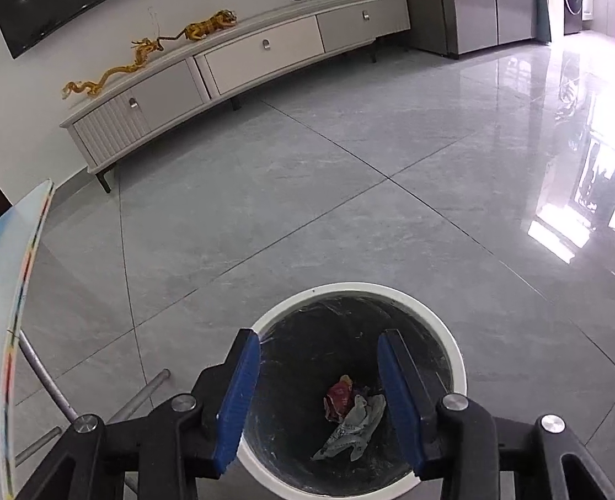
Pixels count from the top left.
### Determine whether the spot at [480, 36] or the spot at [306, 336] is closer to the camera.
The spot at [306, 336]

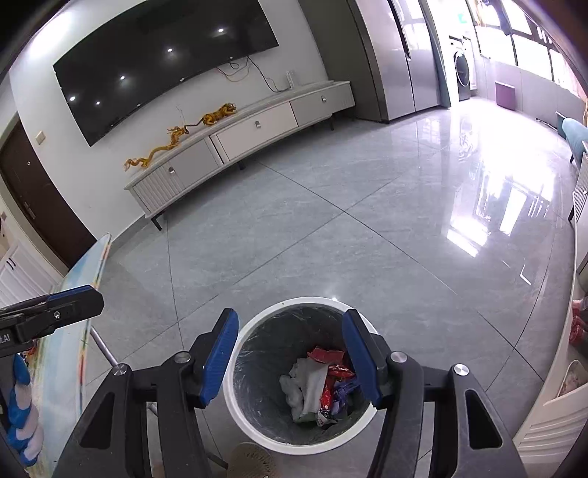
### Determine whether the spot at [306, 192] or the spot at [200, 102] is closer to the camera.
The spot at [306, 192]

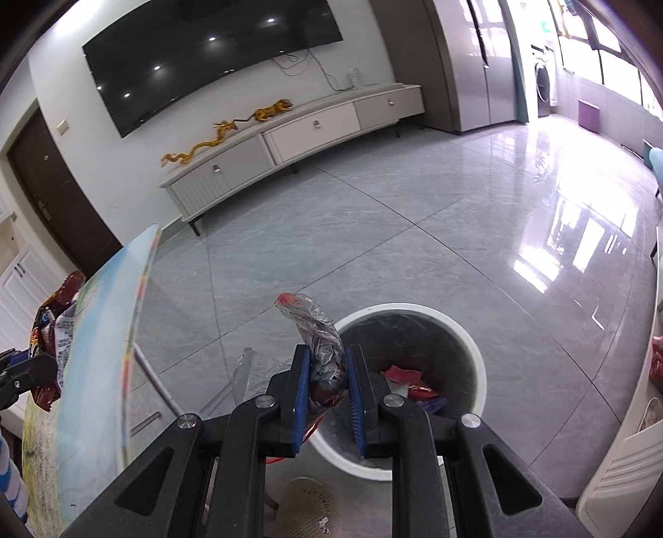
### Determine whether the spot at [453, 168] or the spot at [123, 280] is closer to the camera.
The spot at [123, 280]

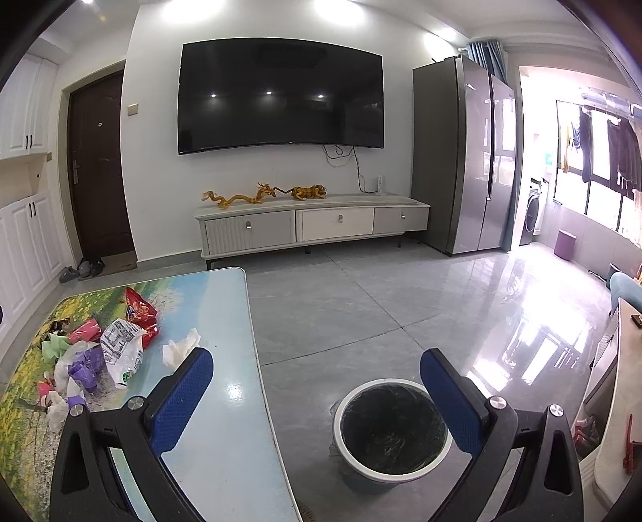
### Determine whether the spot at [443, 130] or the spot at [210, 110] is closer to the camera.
The spot at [210, 110]

